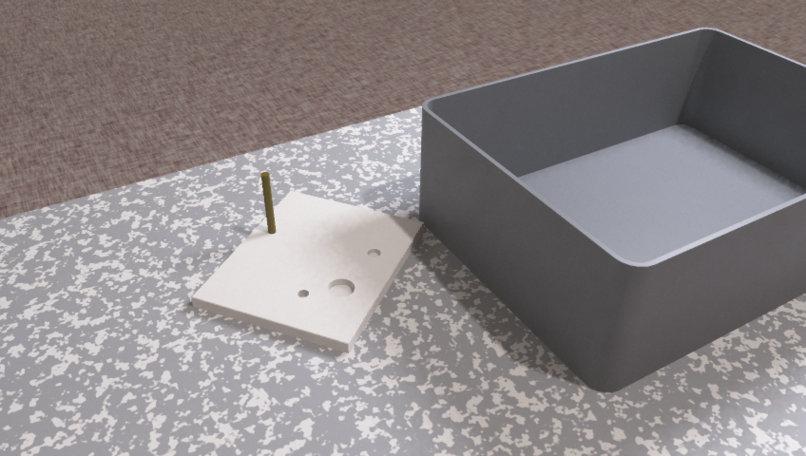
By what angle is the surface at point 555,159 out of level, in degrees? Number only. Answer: 89
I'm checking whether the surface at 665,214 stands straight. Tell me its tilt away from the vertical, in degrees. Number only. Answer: 90
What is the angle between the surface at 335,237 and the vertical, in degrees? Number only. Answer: 90
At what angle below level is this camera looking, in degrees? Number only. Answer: 37
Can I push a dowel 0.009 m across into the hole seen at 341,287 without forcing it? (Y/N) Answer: Y.
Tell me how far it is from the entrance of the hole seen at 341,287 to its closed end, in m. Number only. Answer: 0.005
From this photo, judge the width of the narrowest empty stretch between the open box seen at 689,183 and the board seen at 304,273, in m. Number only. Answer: 0.004
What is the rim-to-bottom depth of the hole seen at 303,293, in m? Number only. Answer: 0.005
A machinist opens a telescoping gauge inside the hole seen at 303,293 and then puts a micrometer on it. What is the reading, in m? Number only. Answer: 0.008
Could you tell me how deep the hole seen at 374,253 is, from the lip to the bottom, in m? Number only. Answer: 0.004
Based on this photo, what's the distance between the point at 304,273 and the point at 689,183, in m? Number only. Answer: 0.322
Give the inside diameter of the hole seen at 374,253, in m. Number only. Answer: 0.009
